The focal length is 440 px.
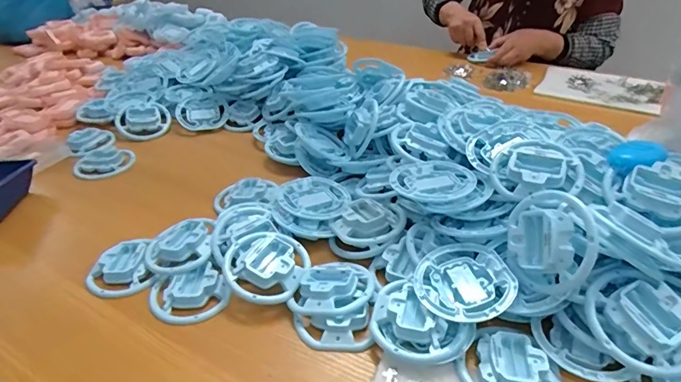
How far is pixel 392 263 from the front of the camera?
21.20 inches

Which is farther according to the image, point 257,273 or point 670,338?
point 257,273

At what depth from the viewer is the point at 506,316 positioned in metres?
0.479

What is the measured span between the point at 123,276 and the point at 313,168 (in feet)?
1.061

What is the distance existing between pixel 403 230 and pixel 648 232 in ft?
0.847

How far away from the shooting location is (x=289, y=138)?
76.1 centimetres

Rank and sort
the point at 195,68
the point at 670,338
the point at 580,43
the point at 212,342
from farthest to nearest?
the point at 580,43 > the point at 195,68 > the point at 212,342 > the point at 670,338

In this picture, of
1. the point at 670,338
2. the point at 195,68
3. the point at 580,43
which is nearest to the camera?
the point at 670,338

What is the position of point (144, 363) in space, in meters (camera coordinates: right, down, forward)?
(-0.211, 0.186, 0.474)

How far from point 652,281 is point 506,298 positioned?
0.480 feet

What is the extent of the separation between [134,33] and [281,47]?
1.873ft

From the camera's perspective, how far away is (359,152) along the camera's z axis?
70.8cm

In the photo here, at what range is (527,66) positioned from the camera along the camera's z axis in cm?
109.3

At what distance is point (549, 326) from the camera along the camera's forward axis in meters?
0.462

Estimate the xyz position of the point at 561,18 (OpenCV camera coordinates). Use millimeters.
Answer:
(597, -465, 1188)

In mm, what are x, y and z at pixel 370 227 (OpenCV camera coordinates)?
(38, 46, 563)

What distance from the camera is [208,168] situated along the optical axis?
782 mm

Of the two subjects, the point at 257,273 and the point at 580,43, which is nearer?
the point at 257,273

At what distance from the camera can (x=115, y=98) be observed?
37.87 inches

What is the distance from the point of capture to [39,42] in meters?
1.320

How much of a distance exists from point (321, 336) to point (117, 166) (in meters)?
0.527

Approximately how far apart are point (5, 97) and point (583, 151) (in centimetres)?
116.1

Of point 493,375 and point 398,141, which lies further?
point 398,141
